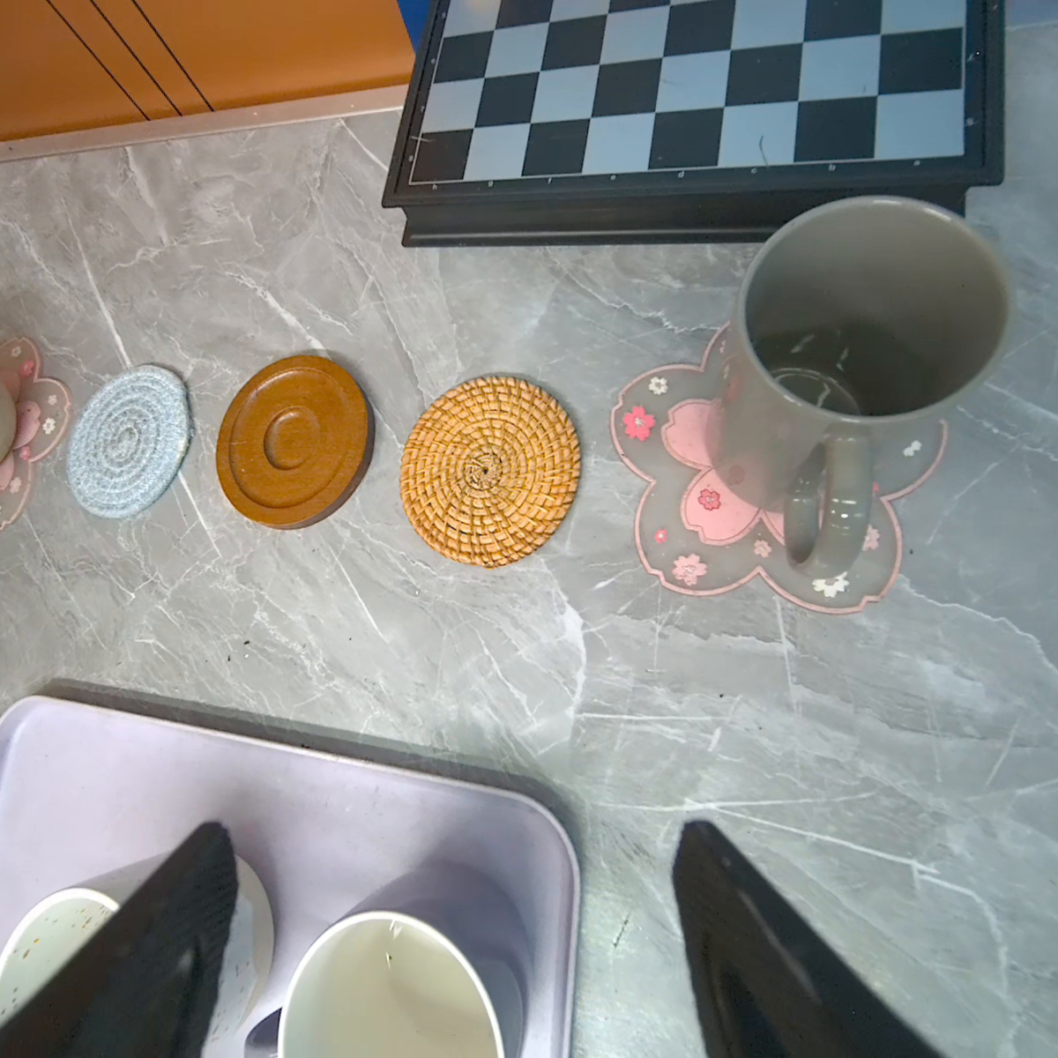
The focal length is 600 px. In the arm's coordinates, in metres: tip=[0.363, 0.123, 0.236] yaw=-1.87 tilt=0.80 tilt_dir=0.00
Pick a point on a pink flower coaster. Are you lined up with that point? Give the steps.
Pink flower coaster: at (711, 541)
Going straight down, the gripper lands at: (577, 745)
Error right in the image ≈ 0.073 m
Error up in the image ≈ 0.092 m
Image right, in the arm's axes = (cos(yaw), sin(yaw)) = (cos(-1.87), sin(-1.87)) = (-0.295, -0.956)
Image up, in the arm's axes = (-sin(yaw), cos(yaw)) = (0.956, -0.295)
Move = error right * image right + error up * image up = 0.073 * (-0.295, -0.956) + 0.092 * (0.956, -0.295) = (0.066, -0.097) m
New position = tip + move = (0.363, 0.123) + (0.066, -0.097) = (0.429, 0.026) m
Length of the move = sqrt(0.066^2 + (-0.097)^2) = 0.117 m
Lined up (within 0.02 m)? 0.117 >= 0.02, so no
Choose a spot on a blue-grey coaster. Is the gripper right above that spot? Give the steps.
Blue-grey coaster: at (129, 443)
Going straight down, the gripper lands at: (577, 745)
Error right in the image ≈ -0.303 m
Error up in the image ≈ 0.188 m
Image right, in the arm's axes = (cos(yaw), sin(yaw)) = (cos(-1.87), sin(-1.87)) = (-0.295, -0.956)
Image up, in the arm's axes = (-sin(yaw), cos(yaw)) = (0.956, -0.295)
Move = error right * image right + error up * image up = -0.303 * (-0.295, -0.956) + 0.188 * (0.956, -0.295) = (0.269, 0.234) m
New position = tip + move = (0.363, 0.123) + (0.269, 0.234) = (0.632, 0.357) m
Length of the move = sqrt(0.269^2 + 0.234^2) = 0.357 m
Lined up (within 0.02 m)? 0.357 >= 0.02, so no
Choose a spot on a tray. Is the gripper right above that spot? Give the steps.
Tray: at (99, 784)
Going straight down, the gripper lands at: (577, 745)
Error right in the image ≈ -0.295 m
Error up in the image ≈ -0.024 m
Image right, in the arm's axes = (cos(yaw), sin(yaw)) = (cos(-1.87), sin(-1.87)) = (-0.295, -0.956)
Image up, in the arm's axes = (-sin(yaw), cos(yaw)) = (0.956, -0.295)
Move = error right * image right + error up * image up = -0.295 * (-0.295, -0.956) + (-0.024) * (0.956, -0.295) = (0.064, 0.289) m
New position = tip + move = (0.363, 0.123) + (0.064, 0.289) = (0.427, 0.412) m
Length of the move = sqrt(0.064^2 + 0.289^2) = 0.296 m
Lined up (within 0.02 m)? 0.296 >= 0.02, so no
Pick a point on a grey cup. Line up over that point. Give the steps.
Grey cup: at (875, 302)
Going straight down, the gripper lands at: (577, 745)
Error right in the image ≈ 0.136 m
Error up in the image ≈ 0.162 m
Image right, in the arm's axes = (cos(yaw), sin(yaw)) = (cos(-1.87), sin(-1.87)) = (-0.295, -0.956)
Image up, in the arm's axes = (-sin(yaw), cos(yaw)) = (0.956, -0.295)
Move = error right * image right + error up * image up = 0.136 * (-0.295, -0.956) + 0.162 * (0.956, -0.295) = (0.115, -0.178) m
New position = tip + move = (0.363, 0.123) + (0.115, -0.178) = (0.478, -0.055) m
Length of the move = sqrt(0.115^2 + (-0.178)^2) = 0.212 m
Lined up already (within 0.02 m)? 0.212 >= 0.02, so no
